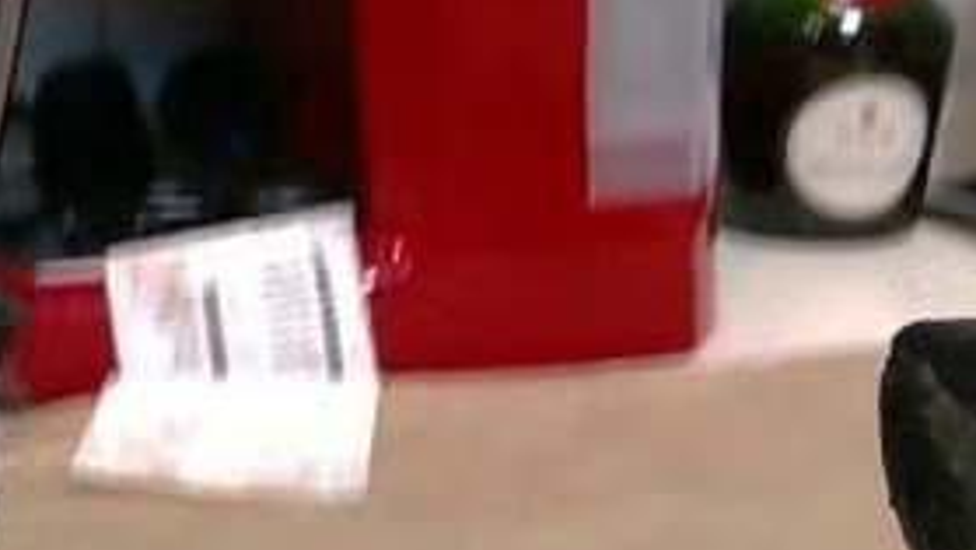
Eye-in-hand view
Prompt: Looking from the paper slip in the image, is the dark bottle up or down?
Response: up

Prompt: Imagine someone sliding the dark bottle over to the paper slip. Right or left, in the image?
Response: left

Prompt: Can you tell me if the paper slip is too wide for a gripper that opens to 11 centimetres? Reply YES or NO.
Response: NO

